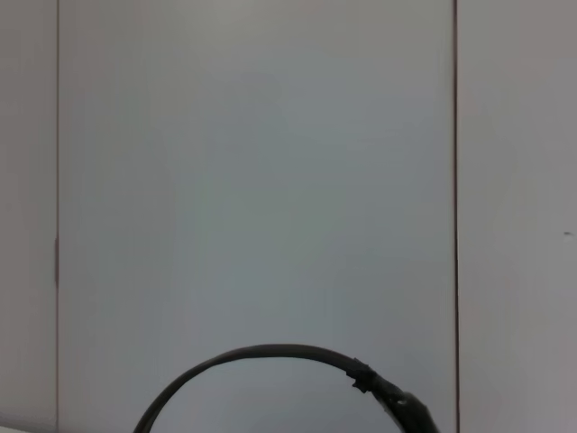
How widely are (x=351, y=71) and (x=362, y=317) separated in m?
0.200

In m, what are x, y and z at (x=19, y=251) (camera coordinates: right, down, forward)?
(-0.296, 0.036, 0.594)

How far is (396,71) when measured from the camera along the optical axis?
0.428m

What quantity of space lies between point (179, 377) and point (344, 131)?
279mm

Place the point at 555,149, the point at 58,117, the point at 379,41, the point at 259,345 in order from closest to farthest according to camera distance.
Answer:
the point at 555,149, the point at 379,41, the point at 259,345, the point at 58,117

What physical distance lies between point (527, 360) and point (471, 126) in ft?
0.571

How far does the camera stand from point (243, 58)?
1.576ft

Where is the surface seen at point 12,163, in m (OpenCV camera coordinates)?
(-0.303, -0.058, 0.591)

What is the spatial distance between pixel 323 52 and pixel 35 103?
0.318 meters

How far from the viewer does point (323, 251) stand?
18.05 inches

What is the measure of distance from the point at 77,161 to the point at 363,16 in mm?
318

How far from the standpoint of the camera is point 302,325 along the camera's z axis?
469 millimetres

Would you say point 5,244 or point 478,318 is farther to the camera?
point 5,244

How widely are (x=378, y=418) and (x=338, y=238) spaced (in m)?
0.148

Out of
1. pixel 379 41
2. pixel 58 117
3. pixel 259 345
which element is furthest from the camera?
pixel 58 117

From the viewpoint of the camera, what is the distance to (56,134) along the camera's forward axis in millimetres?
567

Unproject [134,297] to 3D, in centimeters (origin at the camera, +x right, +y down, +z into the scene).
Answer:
(-15.8, 7.9, 54.2)

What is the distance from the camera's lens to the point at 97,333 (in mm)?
561

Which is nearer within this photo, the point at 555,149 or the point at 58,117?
the point at 555,149

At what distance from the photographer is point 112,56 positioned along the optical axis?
1.756 ft

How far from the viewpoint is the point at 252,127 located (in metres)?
0.480

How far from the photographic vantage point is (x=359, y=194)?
44.3 cm

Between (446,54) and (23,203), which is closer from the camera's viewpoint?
(446,54)
